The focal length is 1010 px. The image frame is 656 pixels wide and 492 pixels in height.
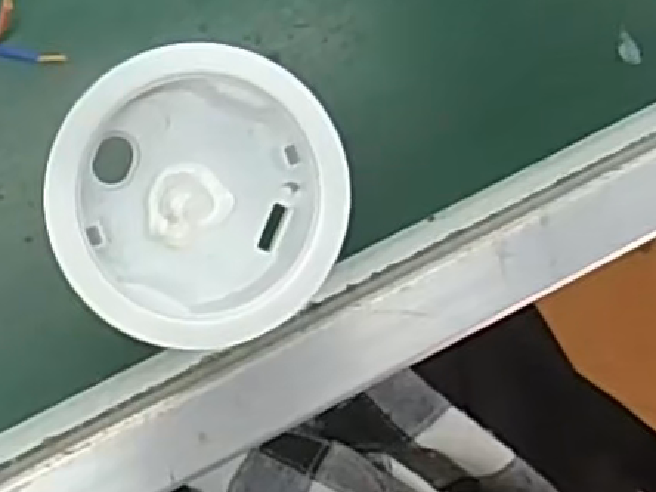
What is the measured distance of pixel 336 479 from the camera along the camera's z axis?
38.4 centimetres

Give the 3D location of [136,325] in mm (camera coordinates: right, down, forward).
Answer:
(-46, 19, 242)

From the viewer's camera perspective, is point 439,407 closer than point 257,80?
No

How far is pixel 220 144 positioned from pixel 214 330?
0.164 ft

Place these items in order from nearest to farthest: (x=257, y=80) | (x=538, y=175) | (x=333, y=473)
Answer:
(x=257, y=80), (x=538, y=175), (x=333, y=473)

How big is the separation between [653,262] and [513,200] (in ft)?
2.905

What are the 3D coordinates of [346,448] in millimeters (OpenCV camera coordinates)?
(6, 76, 388)

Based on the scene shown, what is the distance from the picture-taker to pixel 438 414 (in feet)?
1.289

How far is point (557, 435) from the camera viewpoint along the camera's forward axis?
41.7 centimetres

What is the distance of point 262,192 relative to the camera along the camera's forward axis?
0.268 m

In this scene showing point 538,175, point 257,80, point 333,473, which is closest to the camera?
point 257,80

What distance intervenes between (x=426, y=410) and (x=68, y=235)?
19.5cm

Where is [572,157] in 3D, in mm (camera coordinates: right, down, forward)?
(69, -25, 290)

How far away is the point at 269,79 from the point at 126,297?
0.209 feet

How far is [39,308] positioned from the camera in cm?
26.2

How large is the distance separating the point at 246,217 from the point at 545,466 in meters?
0.205

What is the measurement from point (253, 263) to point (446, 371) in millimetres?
164

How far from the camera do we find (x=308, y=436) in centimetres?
39.1

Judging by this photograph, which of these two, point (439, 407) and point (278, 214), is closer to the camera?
point (278, 214)

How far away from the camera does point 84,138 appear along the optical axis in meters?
0.237

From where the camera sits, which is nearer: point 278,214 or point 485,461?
point 278,214

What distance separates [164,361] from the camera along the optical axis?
27.2 centimetres

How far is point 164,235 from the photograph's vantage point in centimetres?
26.1
